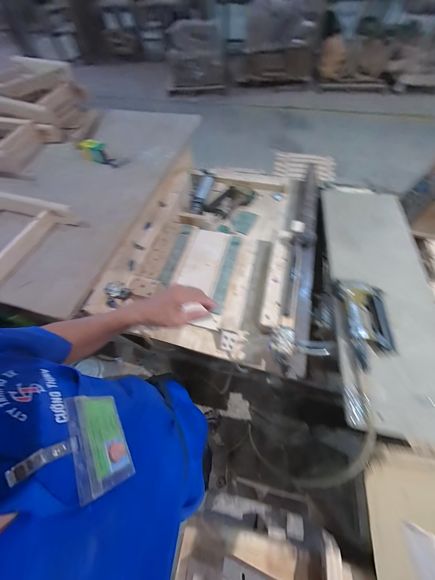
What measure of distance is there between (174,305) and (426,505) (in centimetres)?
74.0

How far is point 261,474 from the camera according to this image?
100.3 cm

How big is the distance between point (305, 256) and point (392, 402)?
466 millimetres

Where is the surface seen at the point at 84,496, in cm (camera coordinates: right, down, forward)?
(-12.4, 19.2, 18.2)

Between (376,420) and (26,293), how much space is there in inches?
40.40

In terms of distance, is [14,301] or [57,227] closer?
[14,301]

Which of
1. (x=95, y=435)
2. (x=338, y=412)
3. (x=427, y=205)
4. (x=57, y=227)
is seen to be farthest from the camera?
(x=427, y=205)

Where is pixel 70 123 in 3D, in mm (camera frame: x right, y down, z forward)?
(-920, -1038, 1218)

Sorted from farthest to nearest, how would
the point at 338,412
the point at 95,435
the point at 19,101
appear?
the point at 19,101 > the point at 338,412 > the point at 95,435

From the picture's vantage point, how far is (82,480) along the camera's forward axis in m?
0.188

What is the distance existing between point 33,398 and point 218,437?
4.182 ft

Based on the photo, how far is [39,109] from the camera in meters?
1.197

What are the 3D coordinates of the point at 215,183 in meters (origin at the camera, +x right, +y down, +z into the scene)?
(-0.008, -0.543, 1.000)

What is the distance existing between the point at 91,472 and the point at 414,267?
3.065 feet

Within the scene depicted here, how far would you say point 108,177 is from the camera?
99.9 cm

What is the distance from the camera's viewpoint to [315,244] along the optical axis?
0.717m

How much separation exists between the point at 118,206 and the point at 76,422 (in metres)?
0.821

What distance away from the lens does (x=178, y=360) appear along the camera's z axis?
3.981 ft

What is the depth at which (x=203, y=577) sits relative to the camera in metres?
0.419

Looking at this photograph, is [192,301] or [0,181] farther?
[0,181]

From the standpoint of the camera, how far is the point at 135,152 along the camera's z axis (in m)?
1.045

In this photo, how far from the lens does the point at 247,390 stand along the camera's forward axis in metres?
1.268

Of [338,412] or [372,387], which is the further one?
[338,412]
